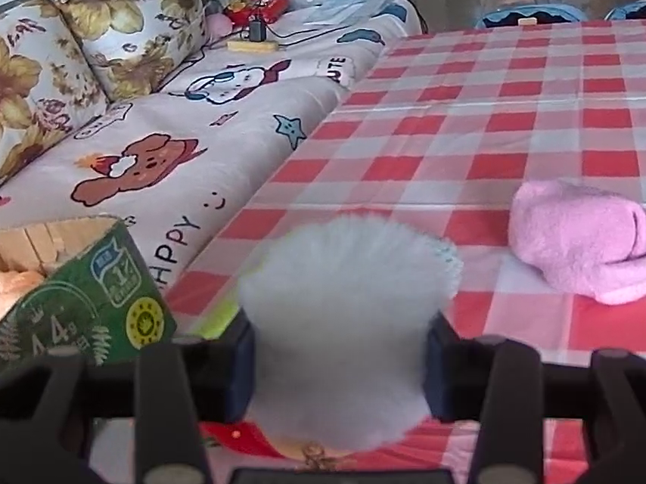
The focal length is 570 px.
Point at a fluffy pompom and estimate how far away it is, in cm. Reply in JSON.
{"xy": [343, 299], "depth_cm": 12.4}
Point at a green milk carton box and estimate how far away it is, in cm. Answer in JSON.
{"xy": [100, 302], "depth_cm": 35.1}
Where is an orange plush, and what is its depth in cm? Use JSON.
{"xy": [7, 286], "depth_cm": 41.5}
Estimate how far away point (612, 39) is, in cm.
82.3
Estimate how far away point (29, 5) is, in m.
1.217
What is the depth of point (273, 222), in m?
0.554
